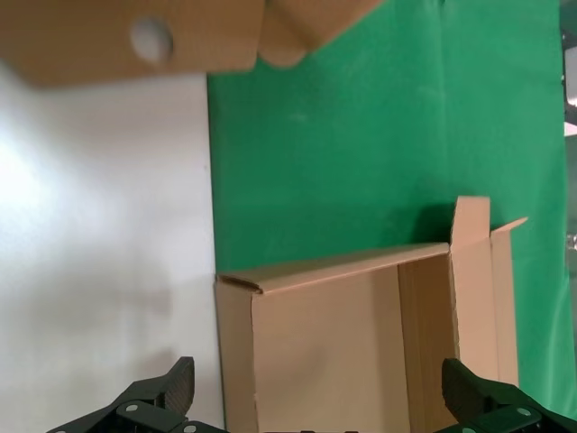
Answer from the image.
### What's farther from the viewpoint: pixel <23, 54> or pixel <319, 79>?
pixel <319, 79>

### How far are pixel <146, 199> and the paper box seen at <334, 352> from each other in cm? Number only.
18.2

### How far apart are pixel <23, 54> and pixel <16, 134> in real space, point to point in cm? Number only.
3.9

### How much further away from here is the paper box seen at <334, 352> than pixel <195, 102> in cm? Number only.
6.0

